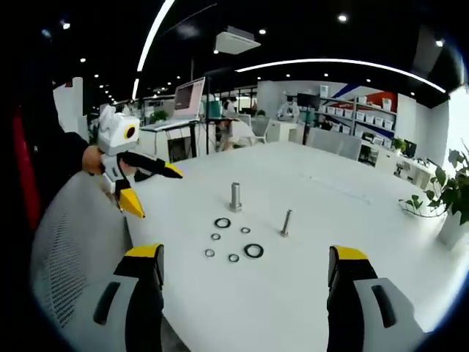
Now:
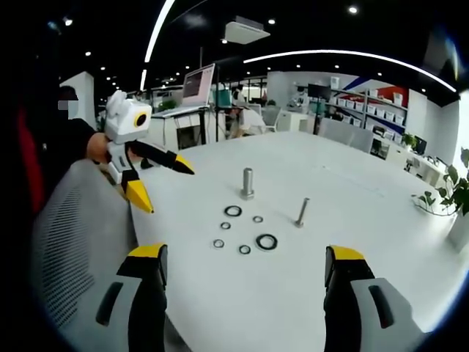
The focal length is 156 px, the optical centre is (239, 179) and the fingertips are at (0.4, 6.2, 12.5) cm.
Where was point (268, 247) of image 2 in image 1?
[255, 255]
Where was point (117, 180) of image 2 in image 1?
[111, 190]
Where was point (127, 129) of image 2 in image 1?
[118, 141]
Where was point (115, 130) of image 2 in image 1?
[107, 142]
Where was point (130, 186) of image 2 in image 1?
[122, 194]
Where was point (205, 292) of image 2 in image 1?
[198, 298]
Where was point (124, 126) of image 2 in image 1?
[115, 139]
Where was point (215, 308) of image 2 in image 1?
[207, 312]
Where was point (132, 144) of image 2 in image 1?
[123, 154]
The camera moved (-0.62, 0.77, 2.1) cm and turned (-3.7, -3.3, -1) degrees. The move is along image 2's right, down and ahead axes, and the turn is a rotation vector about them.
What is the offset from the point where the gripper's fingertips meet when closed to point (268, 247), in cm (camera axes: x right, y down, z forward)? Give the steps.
In image 1: (255, 255)
Lens distortion: small
Without the rotation = (255, 255) rotated by (3.7, 3.3, 1) degrees = (262, 244)
Parallax in x = 262 − 268 = -6 px, too small to triangulate
Depth ≈ 22.2 cm
Right of the camera ≈ 4.4 cm
Down from the camera ≈ 10.5 cm
Offset = (right, down, depth) − fingertips = (4.4, 10.5, 22.2) − (0.4, 6.2, 12.5) = (4.0, 4.3, 9.7) cm
Between the fingers? no
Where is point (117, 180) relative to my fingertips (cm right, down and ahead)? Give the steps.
In image 1: (111, 190)
Lens distortion: too large to triangulate
Depth ≈ 16.5 cm
Right of the camera ≈ -16.8 cm
Down from the camera ≈ 0.2 cm
Offset = (right, down, depth) − fingertips = (-16.8, 0.2, 16.5) − (0.4, 6.2, 12.5) = (-17.2, -6.0, 4.0) cm
Between the fingers? no
